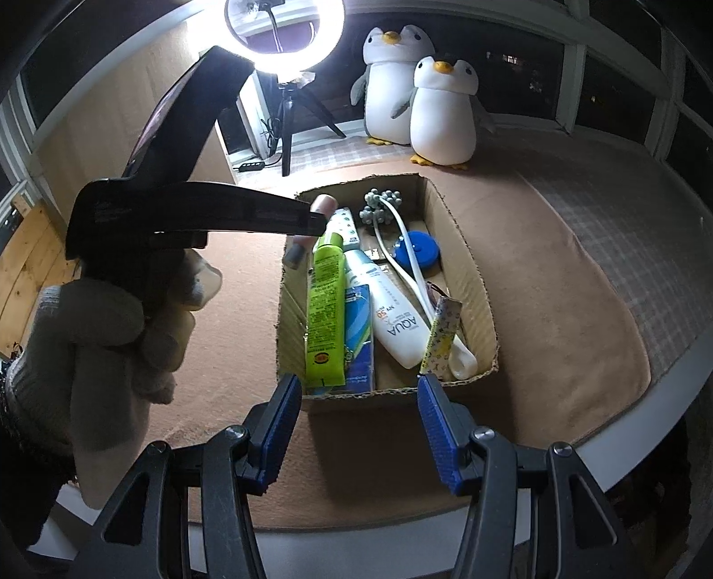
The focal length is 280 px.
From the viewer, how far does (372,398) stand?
0.584 feet

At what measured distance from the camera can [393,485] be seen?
183mm

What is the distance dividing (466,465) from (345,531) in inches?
7.06

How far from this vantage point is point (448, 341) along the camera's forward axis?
0.695 ft

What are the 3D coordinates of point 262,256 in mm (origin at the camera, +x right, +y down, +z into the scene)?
(-129, -47, 364)

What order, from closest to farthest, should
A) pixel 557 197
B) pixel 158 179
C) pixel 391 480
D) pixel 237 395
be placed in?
pixel 158 179, pixel 391 480, pixel 237 395, pixel 557 197

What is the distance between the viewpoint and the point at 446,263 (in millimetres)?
286

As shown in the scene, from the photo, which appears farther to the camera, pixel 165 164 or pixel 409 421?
pixel 409 421

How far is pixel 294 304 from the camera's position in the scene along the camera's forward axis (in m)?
0.260

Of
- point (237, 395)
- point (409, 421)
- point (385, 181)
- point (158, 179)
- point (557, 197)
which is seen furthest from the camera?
point (557, 197)

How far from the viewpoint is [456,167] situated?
1.419ft

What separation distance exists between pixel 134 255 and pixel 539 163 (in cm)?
64.5

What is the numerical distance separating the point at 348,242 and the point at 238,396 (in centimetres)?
20.1

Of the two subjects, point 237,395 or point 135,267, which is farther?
point 237,395

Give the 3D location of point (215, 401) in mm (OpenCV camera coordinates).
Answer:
(-149, 115, 247)

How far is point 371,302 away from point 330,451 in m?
0.138

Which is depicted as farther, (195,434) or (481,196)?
(481,196)

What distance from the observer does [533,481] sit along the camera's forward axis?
56mm

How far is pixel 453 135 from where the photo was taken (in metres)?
0.376

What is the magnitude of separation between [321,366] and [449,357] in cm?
11.0

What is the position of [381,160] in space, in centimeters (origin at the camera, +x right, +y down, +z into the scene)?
(4.7, -24.3, 47.9)

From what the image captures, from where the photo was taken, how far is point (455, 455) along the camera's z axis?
6.7cm

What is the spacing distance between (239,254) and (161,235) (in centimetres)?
30.5
